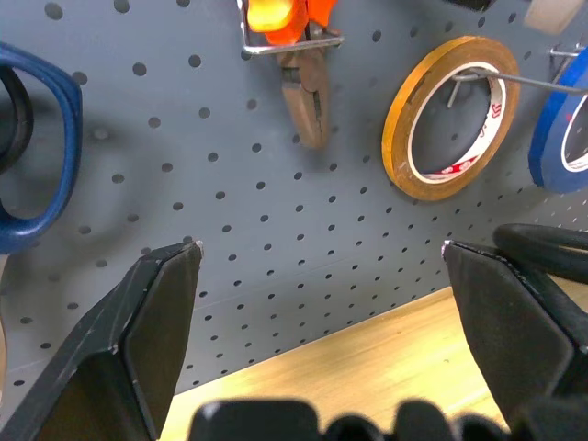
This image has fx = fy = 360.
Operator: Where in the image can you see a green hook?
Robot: not found
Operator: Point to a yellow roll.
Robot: (447,118)
